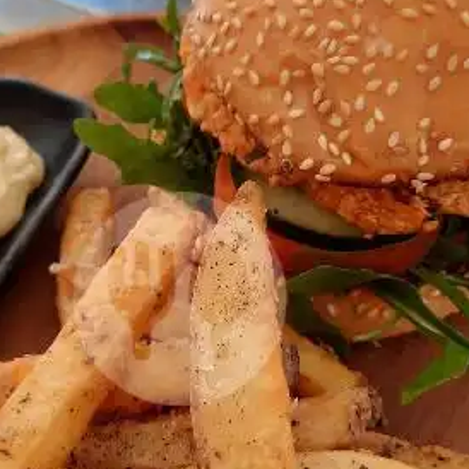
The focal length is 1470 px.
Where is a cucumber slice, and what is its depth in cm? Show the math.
Pixel: (300, 209)
Endpoints: (233, 175), (358, 237)
Size in the image = sqrt((358 - 233)^2 + (237 - 175)^2) = 140 px
Physical size: about 3.6 cm
Depth = focal length * physical size / size in the image = 1470 * 3.6 / 140 = 37.8 cm
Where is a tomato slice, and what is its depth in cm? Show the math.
Pixel: (322, 255)
Endpoints: (214, 204), (413, 266)
Size in the image = sqrt((413 - 214)^2 + (266 - 204)^2) = 208 px
Physical size: about 5.4 cm
Depth = focal length * physical size / size in the image = 1470 * 5.4 / 208 = 38.2 cm
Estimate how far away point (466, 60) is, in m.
0.35
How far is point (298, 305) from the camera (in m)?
0.38
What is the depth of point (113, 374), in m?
0.32
